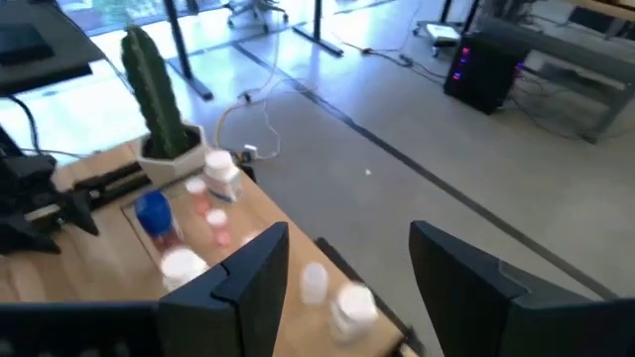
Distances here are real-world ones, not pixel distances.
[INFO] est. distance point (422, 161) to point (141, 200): 196.8 centimeters
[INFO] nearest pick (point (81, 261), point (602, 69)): Point (81, 261)
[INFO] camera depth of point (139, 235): 64.8 centimeters
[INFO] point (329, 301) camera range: 43.0 centimeters
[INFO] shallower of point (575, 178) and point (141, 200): Point (141, 200)
